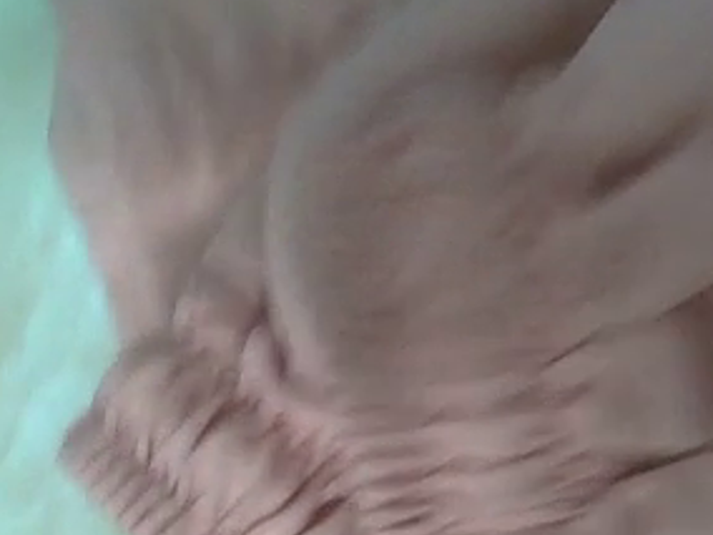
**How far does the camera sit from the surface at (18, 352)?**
25.4 cm

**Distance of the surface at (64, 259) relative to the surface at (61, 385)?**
3.2 cm

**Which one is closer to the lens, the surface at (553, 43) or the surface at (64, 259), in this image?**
The surface at (553, 43)

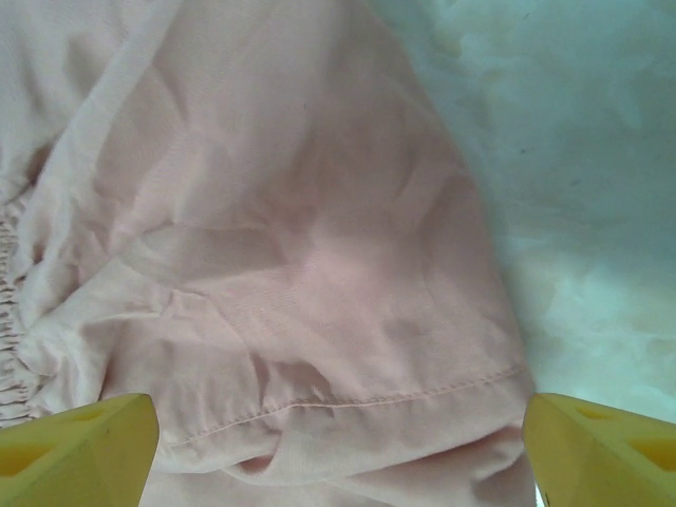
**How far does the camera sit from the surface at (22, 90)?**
22.6 cm

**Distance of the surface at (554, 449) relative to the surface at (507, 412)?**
6.7 cm

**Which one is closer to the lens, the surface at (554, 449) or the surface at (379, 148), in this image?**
The surface at (554, 449)

